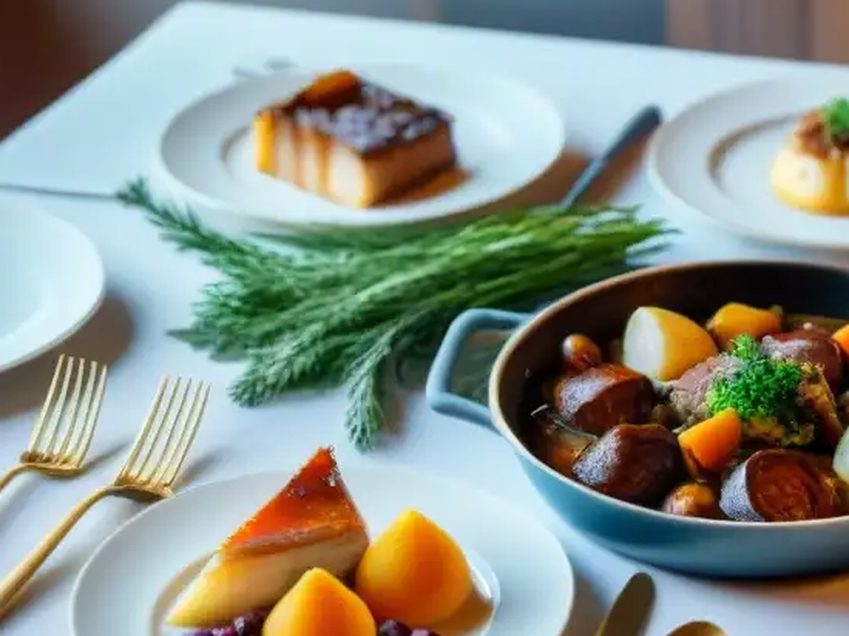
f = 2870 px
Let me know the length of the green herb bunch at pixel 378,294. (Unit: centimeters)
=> Approximately 26.6 cm.
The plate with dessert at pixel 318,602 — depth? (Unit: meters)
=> That's 1.230 m.
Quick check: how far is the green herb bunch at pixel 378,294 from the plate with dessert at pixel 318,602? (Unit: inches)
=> It's about 12.4 in.
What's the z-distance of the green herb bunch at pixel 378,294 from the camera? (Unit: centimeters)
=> I'd estimate 151.3 cm.
